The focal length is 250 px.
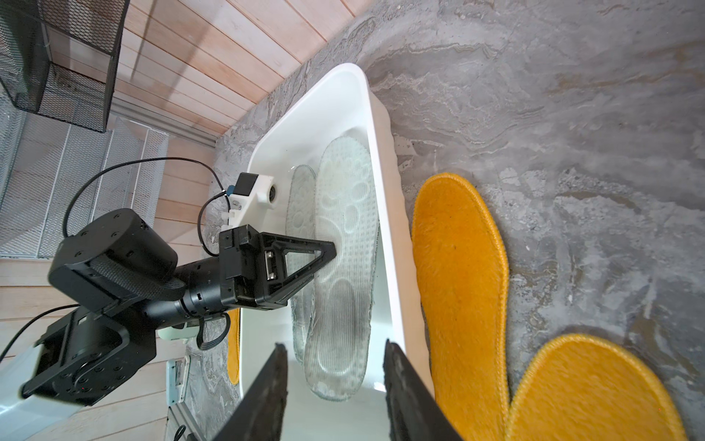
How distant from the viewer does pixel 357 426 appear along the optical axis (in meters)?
0.23

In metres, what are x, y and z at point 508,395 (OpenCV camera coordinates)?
(0.123, 0.120, 0.177)

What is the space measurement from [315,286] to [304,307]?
0.329 ft

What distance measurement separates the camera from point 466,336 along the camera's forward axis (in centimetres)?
19.8

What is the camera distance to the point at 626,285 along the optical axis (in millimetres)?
149

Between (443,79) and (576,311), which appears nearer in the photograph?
(576,311)

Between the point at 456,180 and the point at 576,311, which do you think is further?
the point at 456,180

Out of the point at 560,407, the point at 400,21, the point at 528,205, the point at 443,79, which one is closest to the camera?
the point at 560,407

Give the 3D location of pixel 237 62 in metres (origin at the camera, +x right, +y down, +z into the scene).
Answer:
(-0.223, -0.321, 0.548)

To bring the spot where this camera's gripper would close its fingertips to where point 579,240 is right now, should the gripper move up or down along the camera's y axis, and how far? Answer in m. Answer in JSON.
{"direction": "up", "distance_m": 0.036}

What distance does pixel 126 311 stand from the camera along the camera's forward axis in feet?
0.72

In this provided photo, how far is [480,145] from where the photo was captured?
0.723 feet

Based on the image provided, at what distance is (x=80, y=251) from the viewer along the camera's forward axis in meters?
0.18

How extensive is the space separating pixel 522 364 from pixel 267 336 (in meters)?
0.29

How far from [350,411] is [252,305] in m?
0.15

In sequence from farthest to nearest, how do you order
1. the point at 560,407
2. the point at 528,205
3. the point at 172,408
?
the point at 172,408, the point at 528,205, the point at 560,407

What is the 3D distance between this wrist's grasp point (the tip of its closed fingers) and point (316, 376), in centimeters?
14.5

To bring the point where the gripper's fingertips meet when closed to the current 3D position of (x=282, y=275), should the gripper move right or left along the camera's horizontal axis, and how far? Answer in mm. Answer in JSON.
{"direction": "left", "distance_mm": 56}

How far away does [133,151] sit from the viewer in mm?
633

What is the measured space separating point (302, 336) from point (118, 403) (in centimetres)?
68.7

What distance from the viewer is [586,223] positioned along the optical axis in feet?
0.54

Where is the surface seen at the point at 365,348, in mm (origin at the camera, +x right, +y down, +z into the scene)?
(23, 102, 206)

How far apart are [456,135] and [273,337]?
12.88 inches

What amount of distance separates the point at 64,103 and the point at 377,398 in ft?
2.65

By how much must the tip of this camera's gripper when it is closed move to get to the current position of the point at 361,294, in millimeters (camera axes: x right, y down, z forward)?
(21, 14, 127)

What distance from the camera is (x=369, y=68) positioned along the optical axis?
33.8cm

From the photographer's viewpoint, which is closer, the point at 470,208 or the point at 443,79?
the point at 470,208
